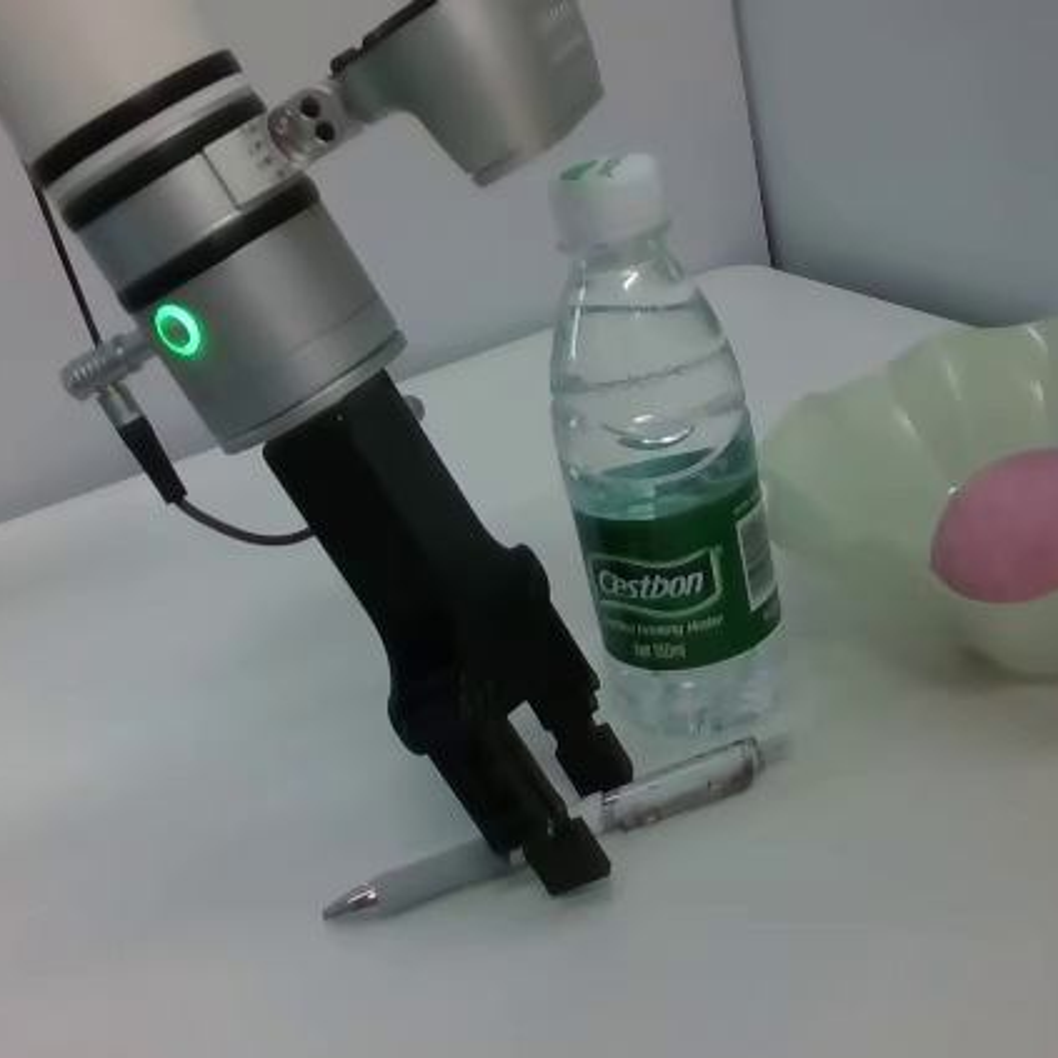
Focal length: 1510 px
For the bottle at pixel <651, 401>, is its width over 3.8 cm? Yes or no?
yes

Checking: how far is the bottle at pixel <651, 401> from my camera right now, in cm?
44.1 cm

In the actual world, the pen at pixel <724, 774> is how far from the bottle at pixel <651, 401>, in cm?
11.6 cm

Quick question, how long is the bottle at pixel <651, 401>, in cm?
18.4 cm

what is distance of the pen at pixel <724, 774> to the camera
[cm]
46.3 cm

